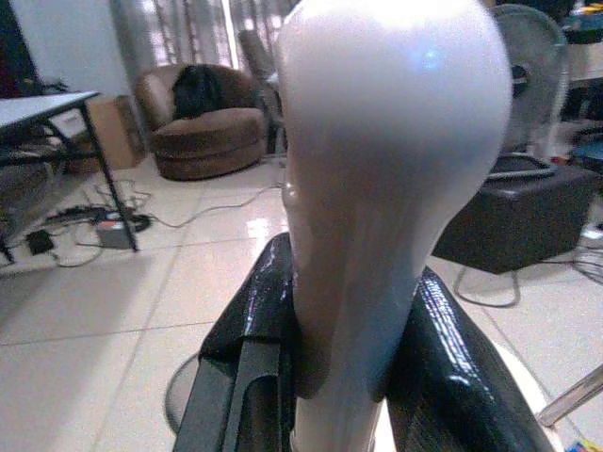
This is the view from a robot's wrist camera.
(1) How far apart, point to point, are point (531, 134) and point (345, 335) (millimetres)? A rough figure will do.
Solution: It comes to 1373 mm.
(2) Depth-wise, point (402, 297) or point (122, 388): which comes first?
Solution: That would be point (402, 297).
(3) How far away from the viewer does point (531, 134) sit (millimetres)? A rough figure will do.
Solution: It's about 1197 mm away.
(4) Give me the depth of point (362, 394). Give it in millimetres. A rough figure will do.
Solution: Depth: 73 mm.
(5) Estimate how far from the lens point (46, 112) is. Give it in millimetres. A rough figure will do.
Solution: 1090 mm from the camera.
(6) What's the depth to point (285, 287) (millimetres)? A rough figure will do.
Solution: About 67 mm from the camera.
(7) Tell me the distance from the viewpoint to point (345, 335). Give it in millimetres. A rough figure will do.
Solution: Maybe 62 mm.
